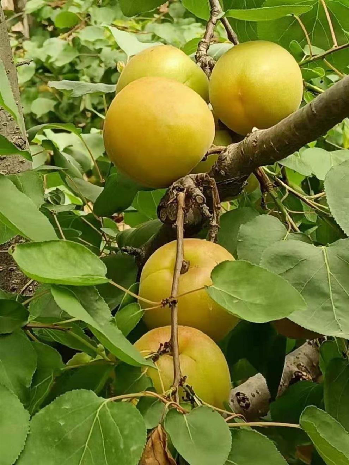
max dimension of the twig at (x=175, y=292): 9.4 centimetres
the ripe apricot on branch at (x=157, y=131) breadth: 5.3 centimetres
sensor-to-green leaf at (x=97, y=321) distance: 36.1 centimetres
